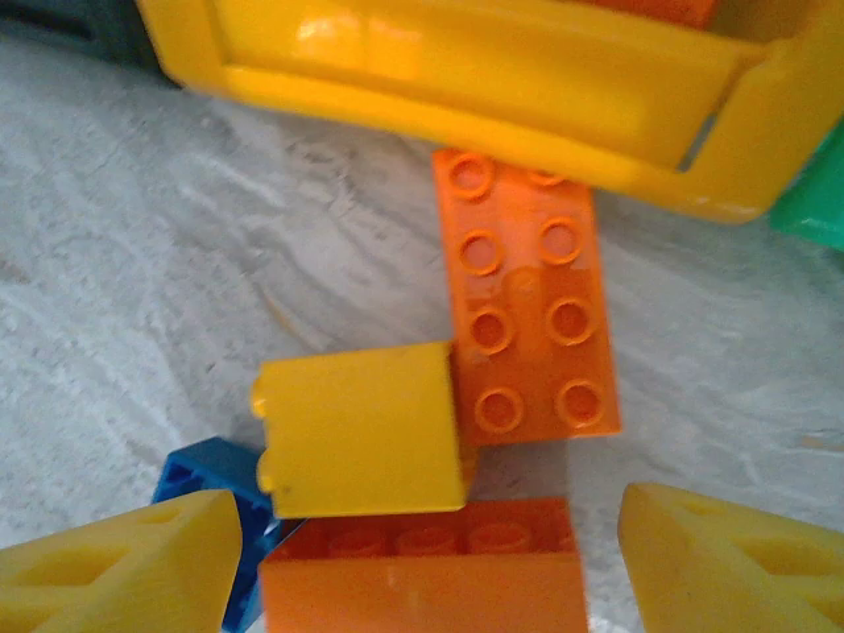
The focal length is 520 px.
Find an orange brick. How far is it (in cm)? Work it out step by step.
Location: (534, 379)
Edge pixels: (453, 299), (600, 285)
Size in pixels = sqrt((600 - 453)**2 + (299 - 285)**2) = 148 px
Physical size ~ 3.0 cm
Depth = focal length * physical size / size in pixels = 520 * 3.0 / 148 = 10.5 cm
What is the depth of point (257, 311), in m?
0.14
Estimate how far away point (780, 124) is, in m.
0.07
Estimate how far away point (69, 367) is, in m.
0.15
